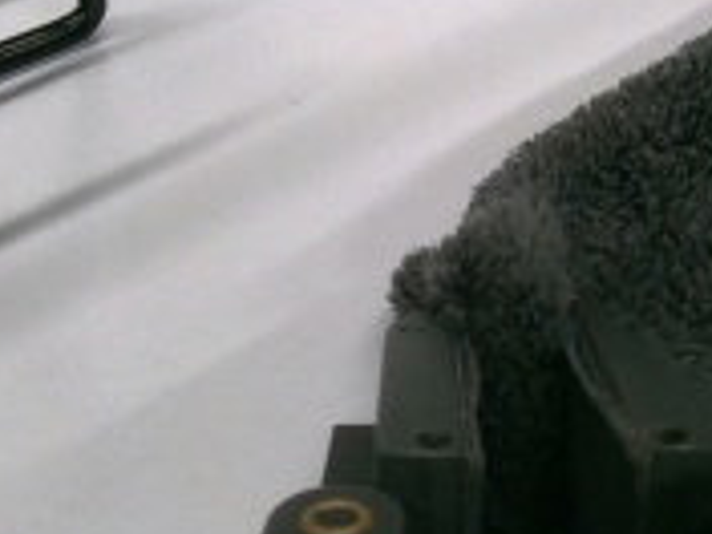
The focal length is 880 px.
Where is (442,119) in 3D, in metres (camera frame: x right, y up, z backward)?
(0.014, 0.023, -0.140)

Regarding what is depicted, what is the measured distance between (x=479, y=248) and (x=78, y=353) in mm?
57

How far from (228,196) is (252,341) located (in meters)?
0.024

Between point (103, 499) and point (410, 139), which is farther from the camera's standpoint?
point (410, 139)

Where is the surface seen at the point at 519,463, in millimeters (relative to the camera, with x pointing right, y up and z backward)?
(17, -20, -88)

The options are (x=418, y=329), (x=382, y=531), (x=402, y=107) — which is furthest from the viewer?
(x=402, y=107)

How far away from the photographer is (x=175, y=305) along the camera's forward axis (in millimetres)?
121

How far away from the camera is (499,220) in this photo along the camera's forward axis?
0.091 metres

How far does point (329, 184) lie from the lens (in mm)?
133

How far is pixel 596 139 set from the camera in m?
0.100

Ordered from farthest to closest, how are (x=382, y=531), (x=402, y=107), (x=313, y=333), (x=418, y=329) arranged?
1. (x=402, y=107)
2. (x=313, y=333)
3. (x=418, y=329)
4. (x=382, y=531)

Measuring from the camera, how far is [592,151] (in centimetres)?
9.9

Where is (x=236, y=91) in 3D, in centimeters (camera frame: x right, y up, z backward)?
(-1.8, 2.7, -14.0)

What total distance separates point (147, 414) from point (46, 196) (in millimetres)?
37

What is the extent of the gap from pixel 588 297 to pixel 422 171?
0.156ft

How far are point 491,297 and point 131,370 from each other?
52mm

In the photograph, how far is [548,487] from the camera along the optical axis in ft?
0.285

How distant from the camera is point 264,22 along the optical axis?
5.82 inches

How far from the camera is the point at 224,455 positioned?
4.36 inches

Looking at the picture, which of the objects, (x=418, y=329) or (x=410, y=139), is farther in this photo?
(x=410, y=139)

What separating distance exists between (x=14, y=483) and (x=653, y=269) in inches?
3.14

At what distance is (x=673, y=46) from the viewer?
152 millimetres
